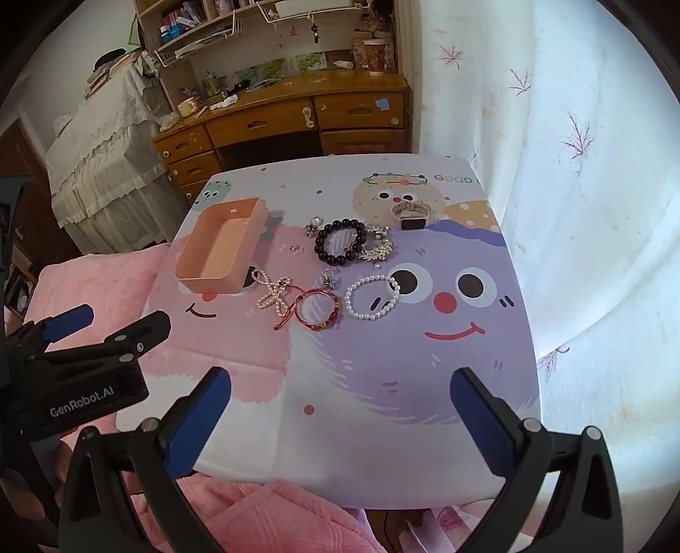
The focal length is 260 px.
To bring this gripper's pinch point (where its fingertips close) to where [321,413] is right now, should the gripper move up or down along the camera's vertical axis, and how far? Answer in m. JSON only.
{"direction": "down", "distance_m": 0.108}

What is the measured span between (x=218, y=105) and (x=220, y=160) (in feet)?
0.904

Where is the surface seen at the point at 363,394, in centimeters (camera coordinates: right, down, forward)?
(2.6, 12.2, 29.6)

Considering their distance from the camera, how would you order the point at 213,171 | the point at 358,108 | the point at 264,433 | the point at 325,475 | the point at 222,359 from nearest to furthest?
the point at 325,475 < the point at 264,433 < the point at 222,359 < the point at 358,108 < the point at 213,171

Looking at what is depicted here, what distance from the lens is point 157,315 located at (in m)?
0.134

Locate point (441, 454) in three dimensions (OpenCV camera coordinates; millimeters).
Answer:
(117, 188, 245)

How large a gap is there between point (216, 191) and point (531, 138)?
65.6 cm

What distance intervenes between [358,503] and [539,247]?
0.393m

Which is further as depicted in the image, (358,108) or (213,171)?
(213,171)

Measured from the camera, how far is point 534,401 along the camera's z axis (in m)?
0.251

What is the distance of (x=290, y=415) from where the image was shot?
0.292 meters

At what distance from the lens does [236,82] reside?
104.6 centimetres

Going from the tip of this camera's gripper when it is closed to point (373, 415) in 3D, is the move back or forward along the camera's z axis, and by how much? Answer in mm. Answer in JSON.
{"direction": "forward", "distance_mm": 152}

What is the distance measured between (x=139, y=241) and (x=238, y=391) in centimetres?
172.3

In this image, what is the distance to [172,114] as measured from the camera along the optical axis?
2.738 feet

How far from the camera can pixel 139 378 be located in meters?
0.086

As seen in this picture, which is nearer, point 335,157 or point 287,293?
point 287,293

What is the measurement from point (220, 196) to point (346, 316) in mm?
443

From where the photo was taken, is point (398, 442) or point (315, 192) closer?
point (398, 442)

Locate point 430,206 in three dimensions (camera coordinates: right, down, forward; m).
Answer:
(0.163, -0.159, 0.439)

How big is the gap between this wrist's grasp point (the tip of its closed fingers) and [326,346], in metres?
0.206

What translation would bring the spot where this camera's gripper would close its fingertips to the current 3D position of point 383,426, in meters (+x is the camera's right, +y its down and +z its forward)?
(0.047, 0.119, 0.144)

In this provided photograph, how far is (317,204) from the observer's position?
0.474 m

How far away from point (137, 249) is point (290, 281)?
173.7 cm

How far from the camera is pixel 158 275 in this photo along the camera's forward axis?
1.470ft

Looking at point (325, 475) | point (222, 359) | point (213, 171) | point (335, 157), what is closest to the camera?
point (325, 475)

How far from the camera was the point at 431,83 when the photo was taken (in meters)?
0.428
